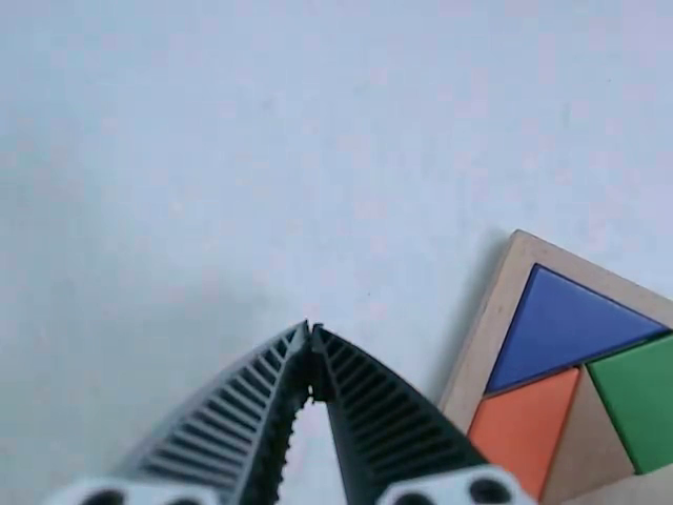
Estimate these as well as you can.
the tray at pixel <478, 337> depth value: 15 centimetres
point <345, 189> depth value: 18 centimetres
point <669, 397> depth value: 15 centimetres
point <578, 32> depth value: 20 centimetres
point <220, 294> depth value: 16 centimetres
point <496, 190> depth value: 18 centimetres
